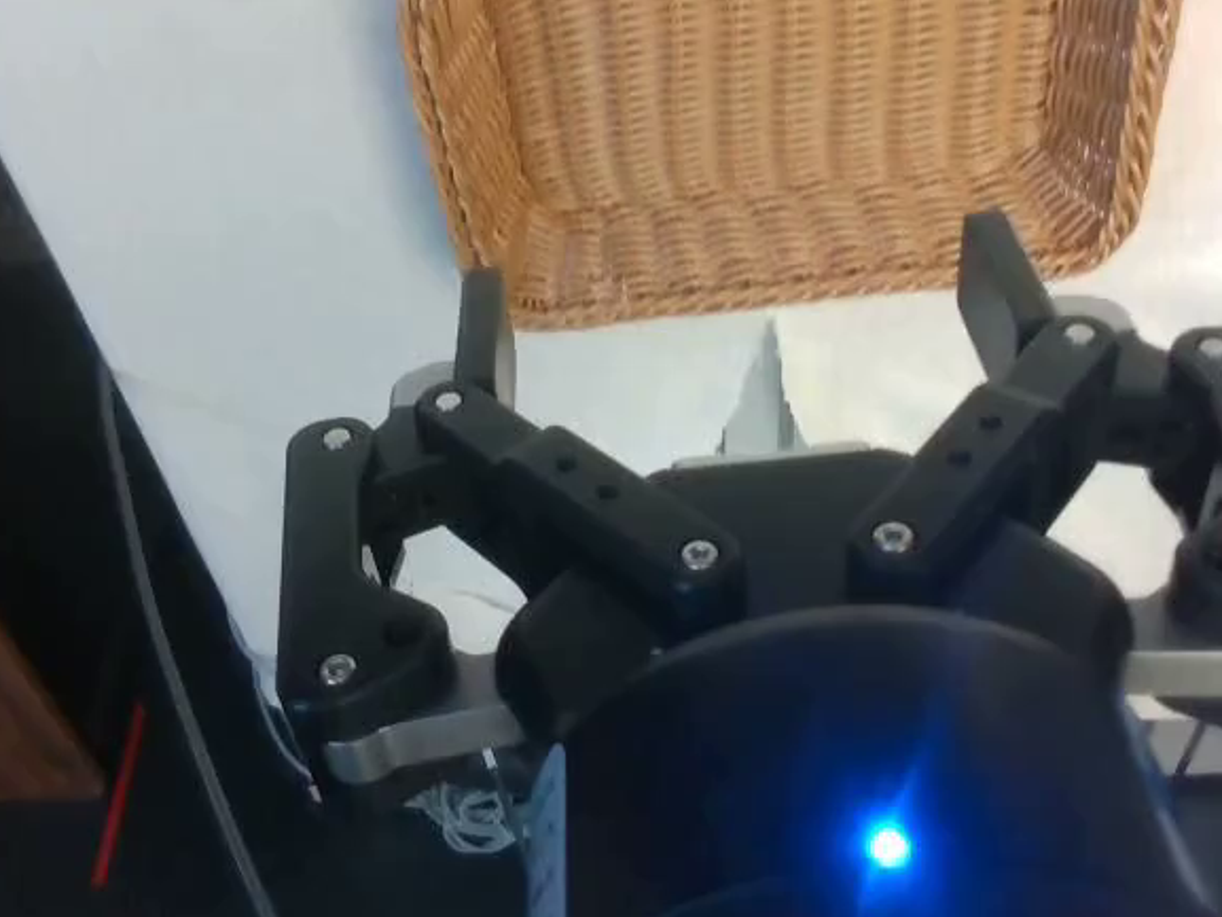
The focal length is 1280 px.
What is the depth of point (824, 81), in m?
0.571
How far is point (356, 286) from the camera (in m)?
0.680
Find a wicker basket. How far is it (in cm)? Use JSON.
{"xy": [687, 111], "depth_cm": 58.3}
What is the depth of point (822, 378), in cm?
71.3
